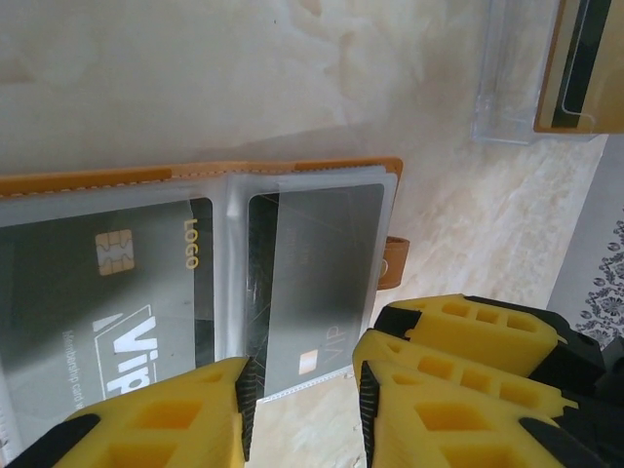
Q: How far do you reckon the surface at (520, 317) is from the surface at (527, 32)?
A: Somewhere around 0.160 metres.
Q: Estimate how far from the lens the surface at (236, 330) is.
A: It's roughly 0.130 metres from the lens.
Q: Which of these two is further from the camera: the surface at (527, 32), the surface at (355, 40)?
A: The surface at (527, 32) is more distant.
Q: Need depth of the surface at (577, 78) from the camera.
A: Looks like 0.202 metres.
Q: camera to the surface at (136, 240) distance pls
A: It's about 0.097 metres away.
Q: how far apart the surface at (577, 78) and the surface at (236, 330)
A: About 0.217 metres apart.
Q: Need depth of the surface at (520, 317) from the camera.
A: I'd say 0.148 metres.
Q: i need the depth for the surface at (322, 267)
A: The depth is 0.143 metres.
